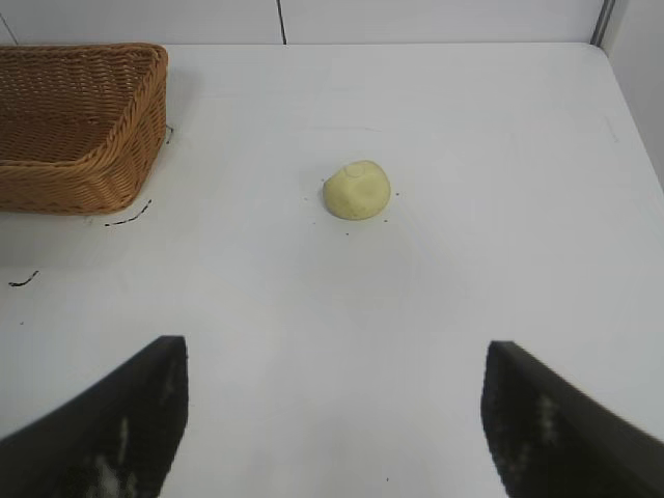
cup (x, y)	can't see any cup
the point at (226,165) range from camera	56cm
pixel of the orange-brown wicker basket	(84,165)
